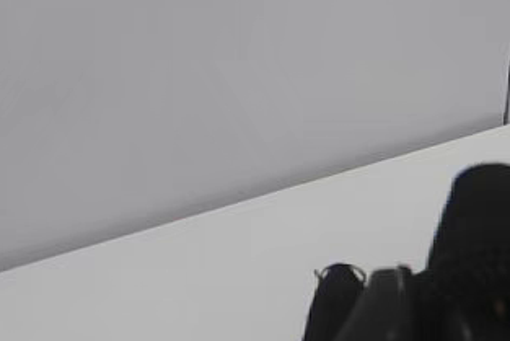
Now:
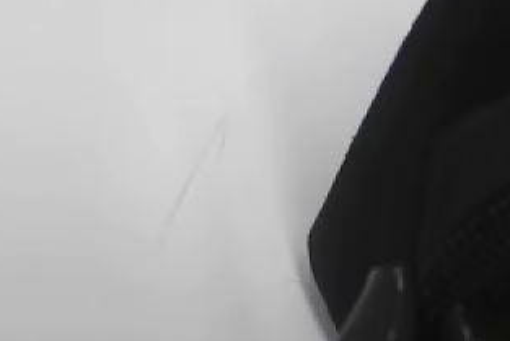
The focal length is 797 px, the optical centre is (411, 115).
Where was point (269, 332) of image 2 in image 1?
out of view
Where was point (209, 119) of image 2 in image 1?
out of view
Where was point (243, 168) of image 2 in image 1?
out of view
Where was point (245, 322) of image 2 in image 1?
out of view
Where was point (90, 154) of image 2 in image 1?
out of view
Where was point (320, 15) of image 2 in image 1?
out of view
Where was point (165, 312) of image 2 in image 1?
out of view
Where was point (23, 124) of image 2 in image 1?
out of view
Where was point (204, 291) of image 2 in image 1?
out of view
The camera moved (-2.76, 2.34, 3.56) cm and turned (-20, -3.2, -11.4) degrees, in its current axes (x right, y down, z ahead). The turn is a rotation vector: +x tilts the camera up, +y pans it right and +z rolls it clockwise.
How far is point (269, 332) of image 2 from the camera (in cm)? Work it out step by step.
Same point in image 1: out of view, so can't triangulate
Estimated depth ≈ 26.9 cm
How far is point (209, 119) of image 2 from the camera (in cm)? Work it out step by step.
Same point in image 1: out of view, so can't triangulate
Estimated depth ≈ 32.2 cm
